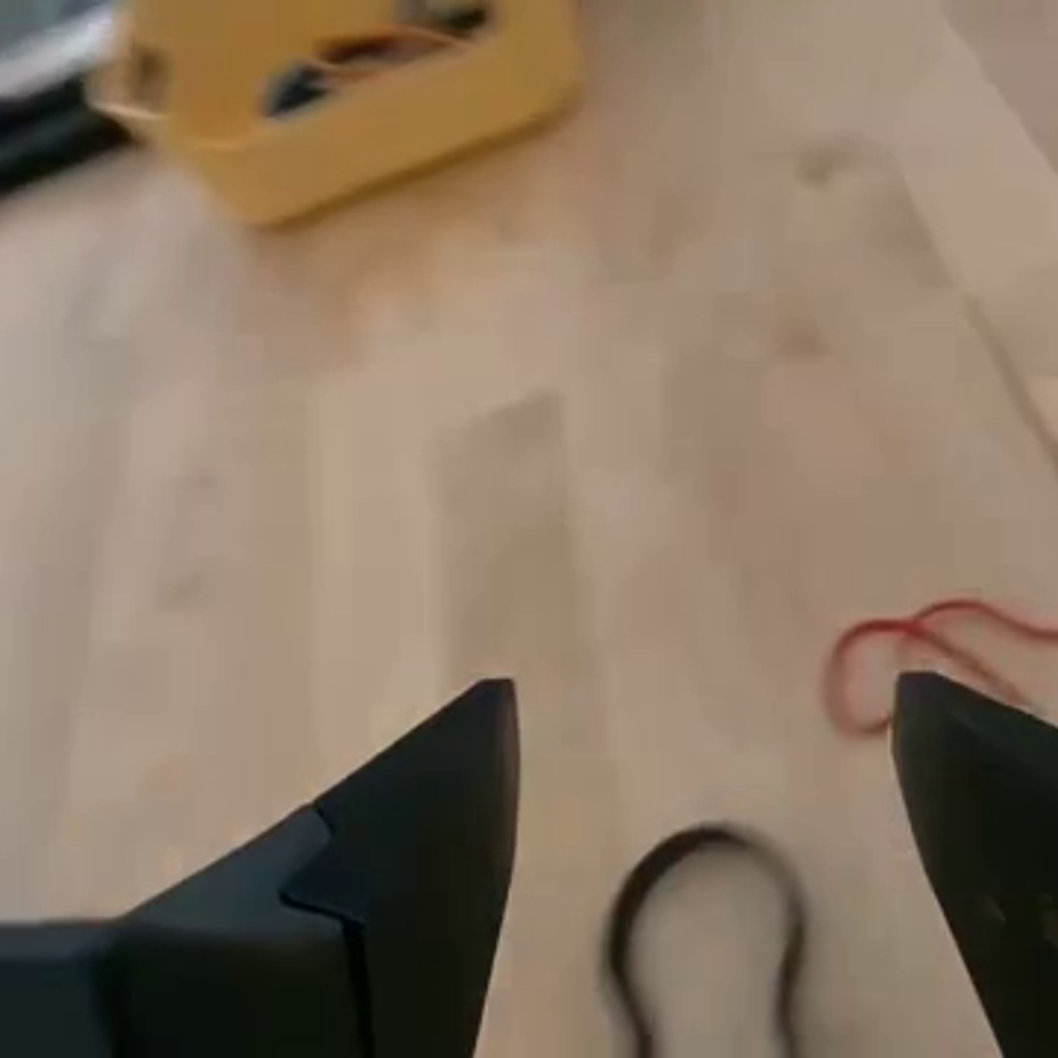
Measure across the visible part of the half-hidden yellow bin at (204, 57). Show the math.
Actual size ≈ 18.6 cm
Edge pixels: (107, 111), (556, 111)
Apparent size = 556 - 107 = 449 px
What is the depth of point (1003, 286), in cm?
30.6
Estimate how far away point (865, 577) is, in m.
0.27
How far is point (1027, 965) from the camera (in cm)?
7.9
